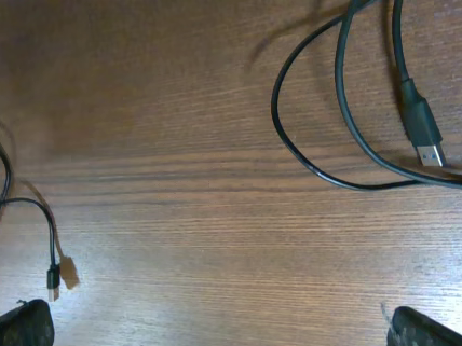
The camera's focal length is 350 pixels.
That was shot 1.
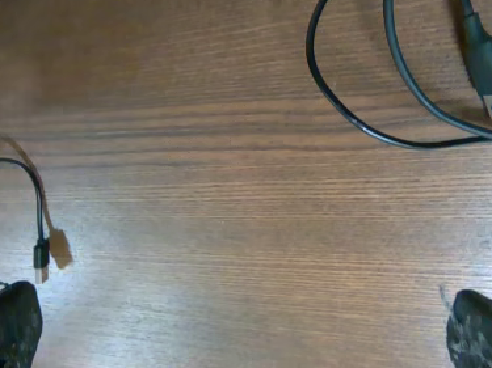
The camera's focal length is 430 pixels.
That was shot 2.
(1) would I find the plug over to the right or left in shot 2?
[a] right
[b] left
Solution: a
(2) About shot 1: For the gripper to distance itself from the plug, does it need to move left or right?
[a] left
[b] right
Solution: a
